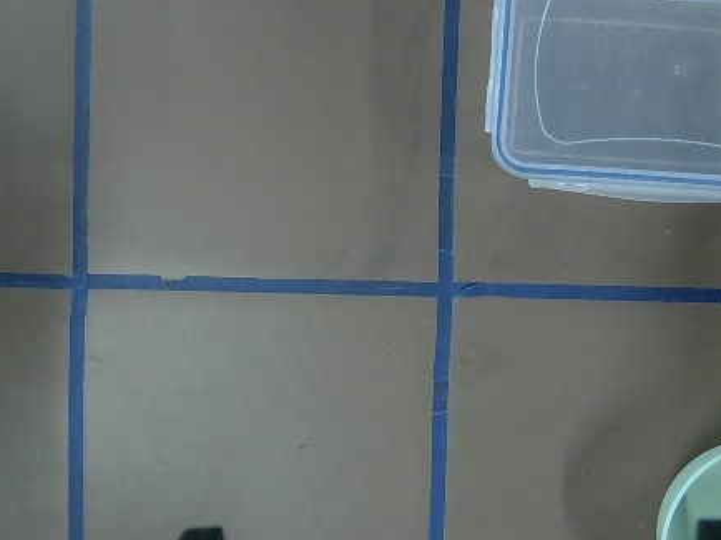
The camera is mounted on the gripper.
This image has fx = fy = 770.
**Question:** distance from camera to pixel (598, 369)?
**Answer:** 51.9cm

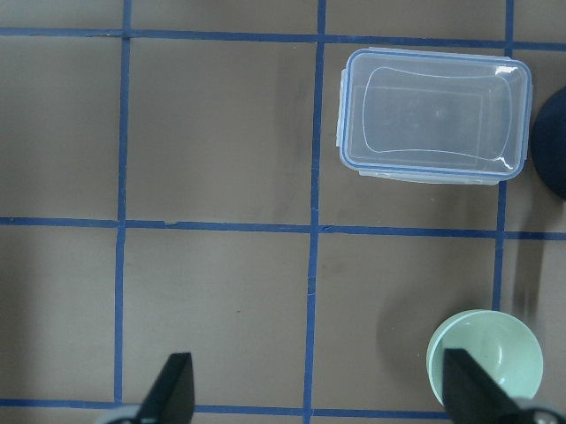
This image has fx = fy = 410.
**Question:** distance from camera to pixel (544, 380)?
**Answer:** 53.6cm

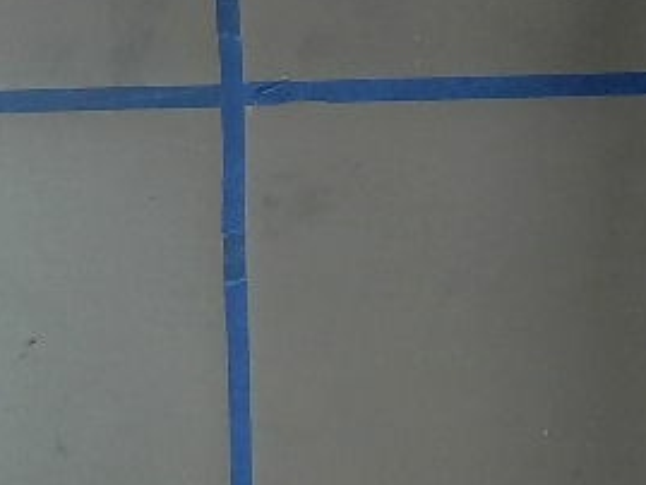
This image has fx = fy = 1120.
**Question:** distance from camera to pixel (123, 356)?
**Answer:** 50.9cm

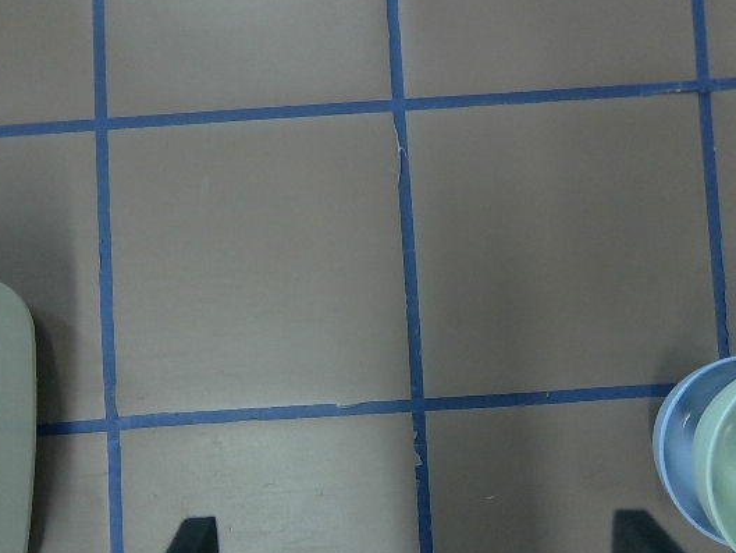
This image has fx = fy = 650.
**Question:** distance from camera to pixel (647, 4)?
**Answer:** 52.8cm

